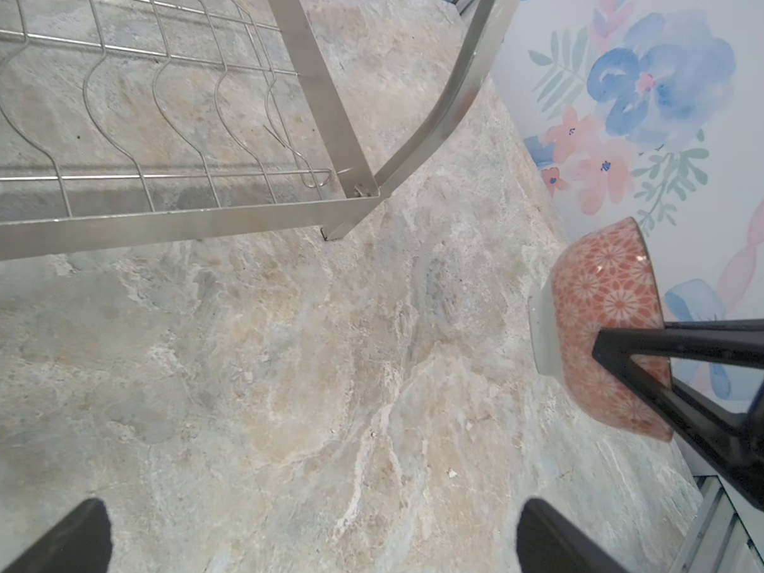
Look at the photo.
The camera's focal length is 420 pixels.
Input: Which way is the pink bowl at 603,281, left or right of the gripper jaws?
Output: right
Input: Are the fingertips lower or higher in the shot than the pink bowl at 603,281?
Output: lower
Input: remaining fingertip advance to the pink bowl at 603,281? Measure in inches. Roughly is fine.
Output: 5
